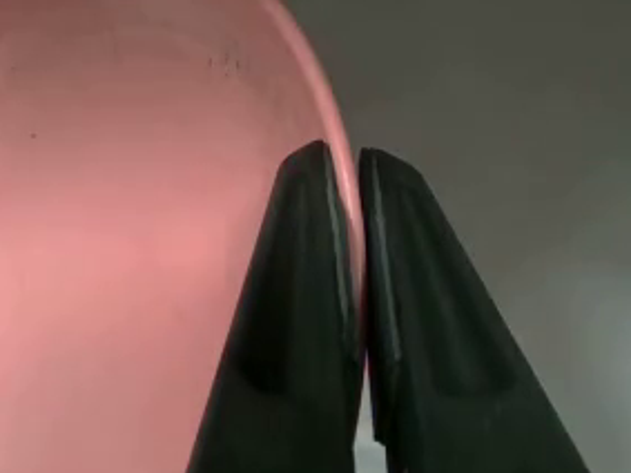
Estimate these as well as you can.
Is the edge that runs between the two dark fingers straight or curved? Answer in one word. curved
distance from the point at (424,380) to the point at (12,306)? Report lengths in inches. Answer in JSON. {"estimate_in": 4.9}
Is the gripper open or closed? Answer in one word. closed
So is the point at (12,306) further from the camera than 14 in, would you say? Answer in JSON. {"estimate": false}
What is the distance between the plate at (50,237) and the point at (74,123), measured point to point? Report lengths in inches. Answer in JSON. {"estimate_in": 1.1}
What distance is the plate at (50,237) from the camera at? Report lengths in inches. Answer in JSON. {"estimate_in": 6.8}
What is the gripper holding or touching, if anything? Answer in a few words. the rim of a pink object
